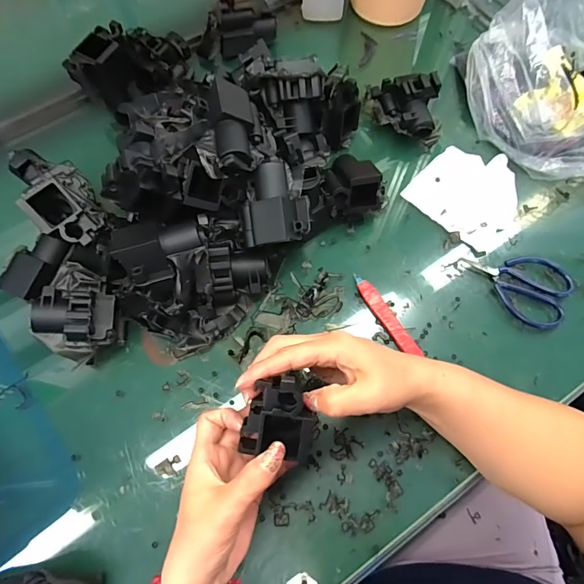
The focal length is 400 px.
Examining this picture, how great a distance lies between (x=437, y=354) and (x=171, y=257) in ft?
0.874

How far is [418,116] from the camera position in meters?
0.462

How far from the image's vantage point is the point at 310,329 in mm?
398

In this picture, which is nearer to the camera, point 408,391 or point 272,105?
point 408,391

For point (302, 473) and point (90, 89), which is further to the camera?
point (90, 89)

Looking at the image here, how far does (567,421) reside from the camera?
298 mm

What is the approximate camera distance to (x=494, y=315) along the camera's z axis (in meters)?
0.404

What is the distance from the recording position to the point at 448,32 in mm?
604

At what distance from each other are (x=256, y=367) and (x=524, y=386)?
10.86 inches

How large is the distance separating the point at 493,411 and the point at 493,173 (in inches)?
11.53

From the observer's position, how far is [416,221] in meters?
0.446

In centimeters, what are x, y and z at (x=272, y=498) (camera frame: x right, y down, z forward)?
(-1.7, 18.4, 34.2)

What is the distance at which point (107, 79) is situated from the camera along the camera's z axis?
49.3cm

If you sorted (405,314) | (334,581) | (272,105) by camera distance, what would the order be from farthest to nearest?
(272,105)
(405,314)
(334,581)

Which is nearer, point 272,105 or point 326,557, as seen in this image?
point 326,557

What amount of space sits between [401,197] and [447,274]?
10.4 centimetres

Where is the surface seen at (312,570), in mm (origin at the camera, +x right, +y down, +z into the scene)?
(18, 236, 321)

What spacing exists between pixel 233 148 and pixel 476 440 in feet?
1.000

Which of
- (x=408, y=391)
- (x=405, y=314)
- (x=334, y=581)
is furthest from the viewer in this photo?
(x=405, y=314)

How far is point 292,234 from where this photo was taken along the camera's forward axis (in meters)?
0.362

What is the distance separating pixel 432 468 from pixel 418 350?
0.357 feet

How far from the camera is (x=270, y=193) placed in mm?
365

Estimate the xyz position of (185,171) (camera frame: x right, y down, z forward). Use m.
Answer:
(-0.088, -0.098, 0.340)
